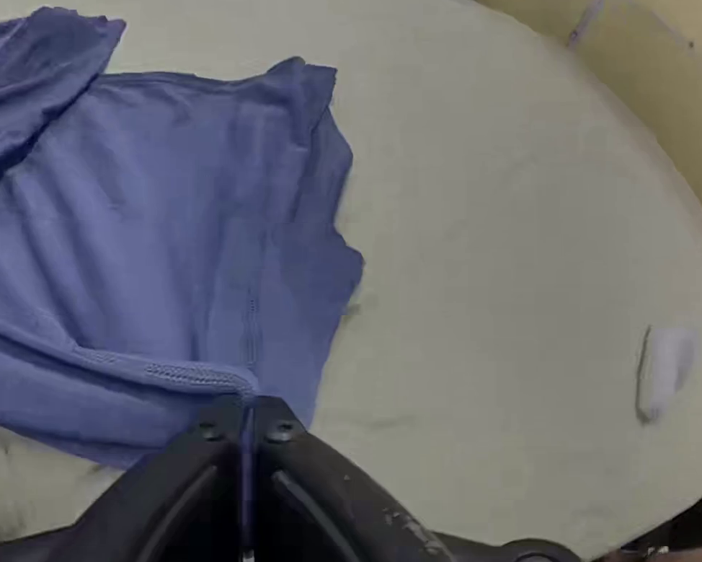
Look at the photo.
* **depth at the spot at <303, 125> (centimeters):** 32
* **range the spot at <584, 10> to the spot at <303, 125> (centimeters):** 172
* **the spot at <363, 391> camera range (centimeters):** 24
* **the spot at <585, 319> camera range (centimeters):** 34
